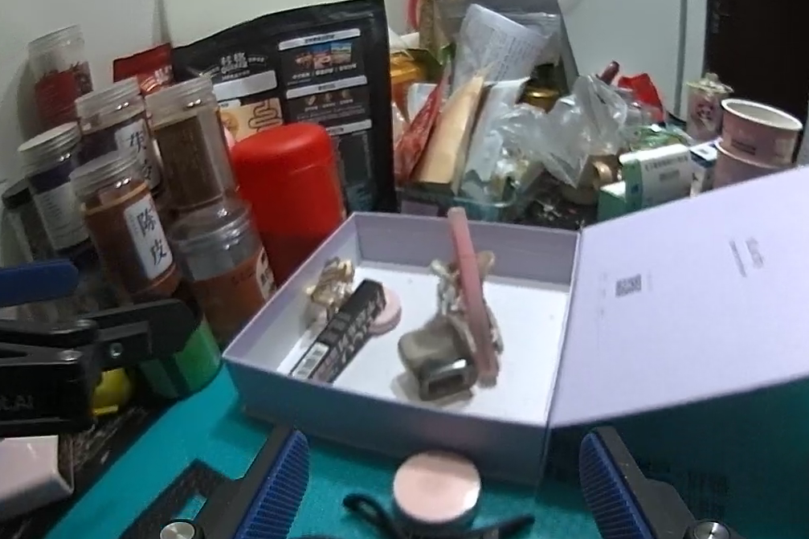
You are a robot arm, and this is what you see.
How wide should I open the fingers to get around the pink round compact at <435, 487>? 5.0 centimetres
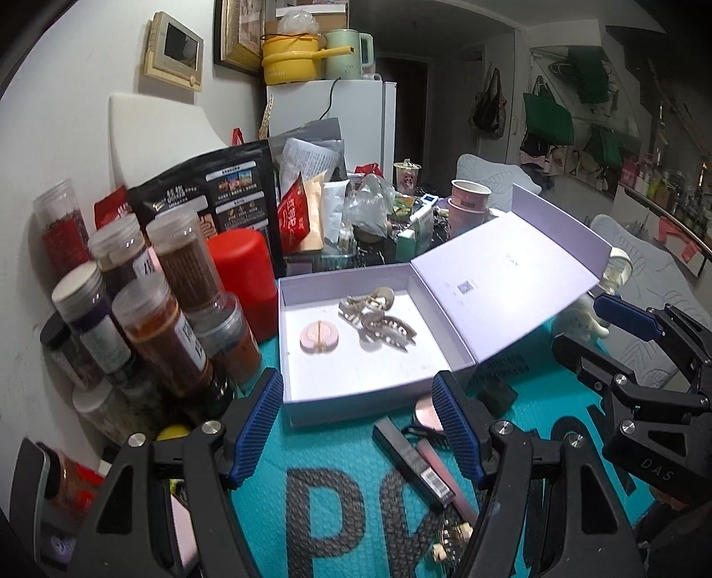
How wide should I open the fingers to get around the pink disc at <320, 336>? 5.6 centimetres
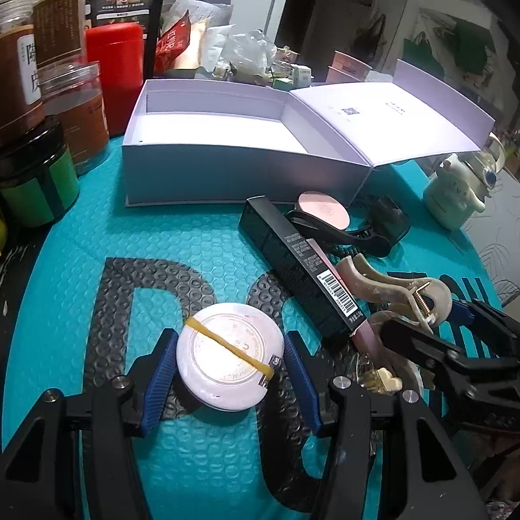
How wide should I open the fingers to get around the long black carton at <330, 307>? 3.1 centimetres
